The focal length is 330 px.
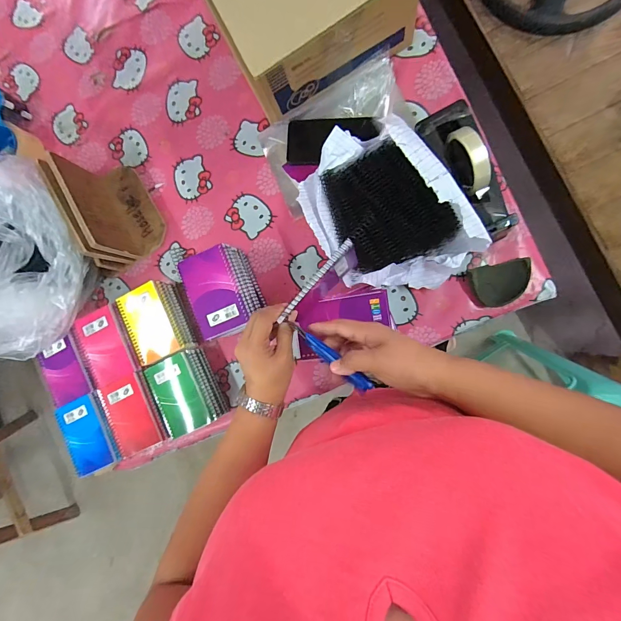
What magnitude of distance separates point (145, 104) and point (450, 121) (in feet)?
1.874

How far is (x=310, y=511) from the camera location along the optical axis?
8.44 inches

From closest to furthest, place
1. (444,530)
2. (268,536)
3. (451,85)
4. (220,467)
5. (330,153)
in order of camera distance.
(444,530) → (268,536) → (220,467) → (330,153) → (451,85)

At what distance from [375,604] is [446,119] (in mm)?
545

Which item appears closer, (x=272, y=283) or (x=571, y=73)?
(x=272, y=283)

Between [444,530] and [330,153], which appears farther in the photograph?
[330,153]

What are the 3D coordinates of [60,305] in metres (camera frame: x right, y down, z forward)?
(-0.407, -0.008, 0.541)

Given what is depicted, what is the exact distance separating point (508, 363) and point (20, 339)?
4.267 feet

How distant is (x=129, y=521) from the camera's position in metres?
1.528

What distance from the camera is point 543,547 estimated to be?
163 millimetres

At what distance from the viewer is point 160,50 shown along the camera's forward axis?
65.2 centimetres

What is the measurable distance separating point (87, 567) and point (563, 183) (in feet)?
7.545

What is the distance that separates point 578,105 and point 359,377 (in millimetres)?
957

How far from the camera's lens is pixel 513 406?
297mm

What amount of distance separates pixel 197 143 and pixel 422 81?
16.53 inches

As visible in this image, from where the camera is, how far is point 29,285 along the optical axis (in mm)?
562

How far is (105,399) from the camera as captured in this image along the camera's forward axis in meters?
0.590

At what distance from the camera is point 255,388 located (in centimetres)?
40.0

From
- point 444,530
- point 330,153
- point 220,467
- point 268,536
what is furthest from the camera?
point 330,153

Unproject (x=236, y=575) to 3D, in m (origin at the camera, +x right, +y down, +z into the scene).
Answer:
(-0.045, 0.161, 0.201)

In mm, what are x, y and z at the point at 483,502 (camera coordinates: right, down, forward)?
(97, 108, 187)

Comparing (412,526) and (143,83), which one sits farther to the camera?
(143,83)

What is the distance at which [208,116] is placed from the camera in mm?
633
